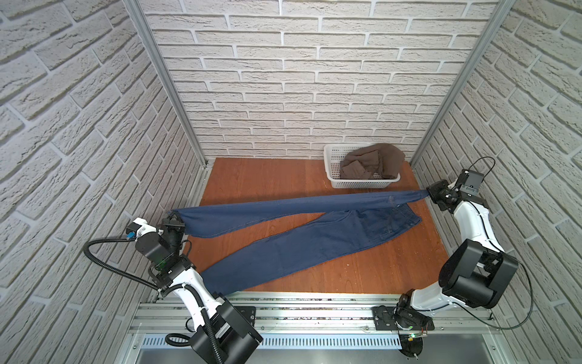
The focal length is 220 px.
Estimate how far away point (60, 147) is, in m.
0.500
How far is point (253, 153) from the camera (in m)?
1.237
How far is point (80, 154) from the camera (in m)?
0.546
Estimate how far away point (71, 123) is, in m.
0.523
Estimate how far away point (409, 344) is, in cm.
71.9
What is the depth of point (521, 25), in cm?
67.5
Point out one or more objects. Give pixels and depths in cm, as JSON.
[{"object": "brown trousers", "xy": [380, 161], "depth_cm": 113.9}]
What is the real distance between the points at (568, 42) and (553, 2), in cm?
13.5
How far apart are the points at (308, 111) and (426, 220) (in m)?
0.754
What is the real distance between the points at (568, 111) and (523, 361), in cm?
72.7
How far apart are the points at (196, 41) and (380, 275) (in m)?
1.130
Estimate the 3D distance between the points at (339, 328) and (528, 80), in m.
0.970
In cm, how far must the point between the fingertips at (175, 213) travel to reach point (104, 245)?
19.8
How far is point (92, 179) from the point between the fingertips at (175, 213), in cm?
24.0
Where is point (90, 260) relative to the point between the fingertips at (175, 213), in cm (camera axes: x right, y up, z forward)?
-6.1, -7.9, -24.2
